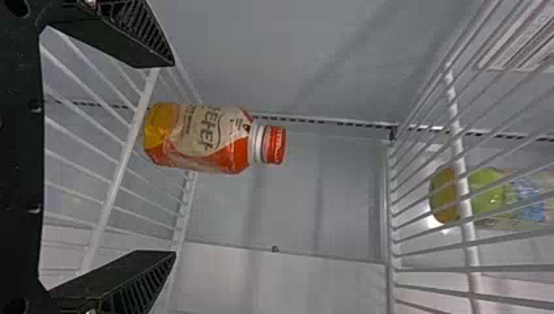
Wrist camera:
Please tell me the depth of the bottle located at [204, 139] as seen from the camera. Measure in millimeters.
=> 249 mm
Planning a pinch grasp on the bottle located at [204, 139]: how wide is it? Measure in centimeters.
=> 5.9 cm
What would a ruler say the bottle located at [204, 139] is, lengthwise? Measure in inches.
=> 5.0 in
